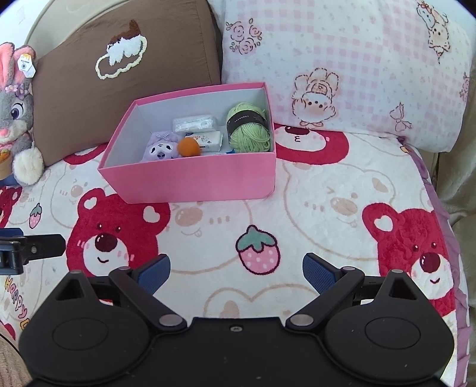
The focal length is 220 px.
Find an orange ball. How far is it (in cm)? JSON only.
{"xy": [187, 147], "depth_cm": 40.1}
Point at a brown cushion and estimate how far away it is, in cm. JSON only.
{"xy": [80, 108], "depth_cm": 41.8}
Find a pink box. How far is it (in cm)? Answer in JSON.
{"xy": [235, 176], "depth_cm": 32.3}
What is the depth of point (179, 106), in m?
0.433
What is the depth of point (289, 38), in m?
0.314
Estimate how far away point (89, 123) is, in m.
0.448
